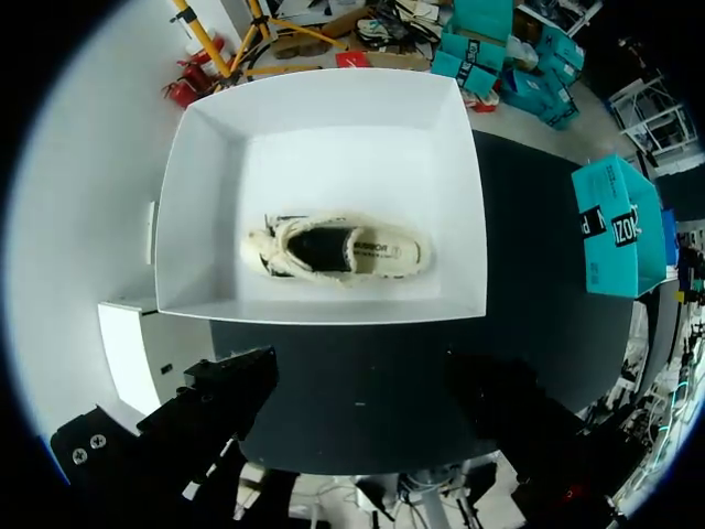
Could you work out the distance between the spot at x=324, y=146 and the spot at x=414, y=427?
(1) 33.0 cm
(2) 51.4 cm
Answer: 2
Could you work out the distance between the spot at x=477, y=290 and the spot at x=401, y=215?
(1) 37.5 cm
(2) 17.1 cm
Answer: 2
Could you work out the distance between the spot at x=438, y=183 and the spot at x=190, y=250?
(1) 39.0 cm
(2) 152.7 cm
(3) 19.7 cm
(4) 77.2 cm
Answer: 1
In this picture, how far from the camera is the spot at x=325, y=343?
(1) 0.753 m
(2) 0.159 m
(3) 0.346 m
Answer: 3
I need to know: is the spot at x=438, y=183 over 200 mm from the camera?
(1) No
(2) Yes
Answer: 2
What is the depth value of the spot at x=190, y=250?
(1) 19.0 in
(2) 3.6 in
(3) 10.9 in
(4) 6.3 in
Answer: 3
